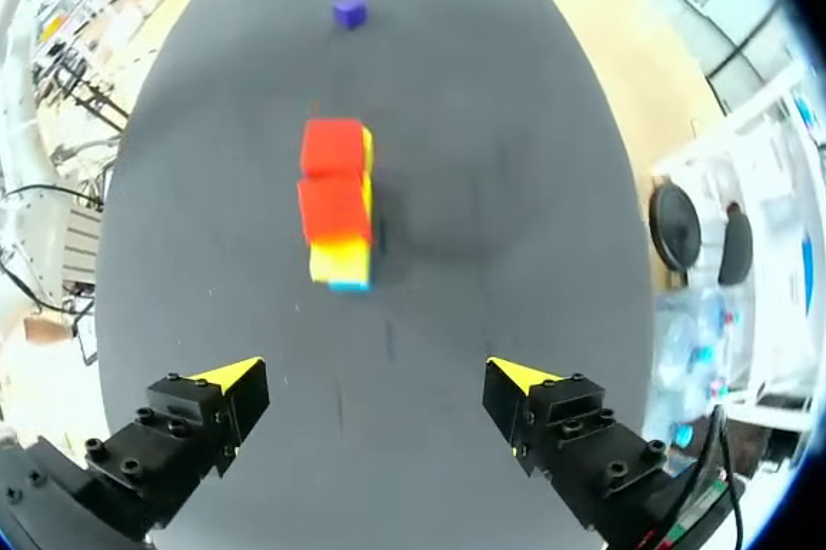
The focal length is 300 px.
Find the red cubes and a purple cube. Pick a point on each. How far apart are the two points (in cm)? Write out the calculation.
Red cubes: at (336, 182), depth ≈ 14.2 cm
Purple cube: at (350, 13), depth ≈ 27.5 cm
Gap across the image ≈ 25.8 cm
Depth gap = 27.5 - 14.2 = 13.3 cm
Distance = √(gap across the image² + depth gap²) = √(25.8² + 13.3²) = 29.0 cm
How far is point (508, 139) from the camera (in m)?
0.27
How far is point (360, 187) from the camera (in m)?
0.14
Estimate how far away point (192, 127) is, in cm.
28.4
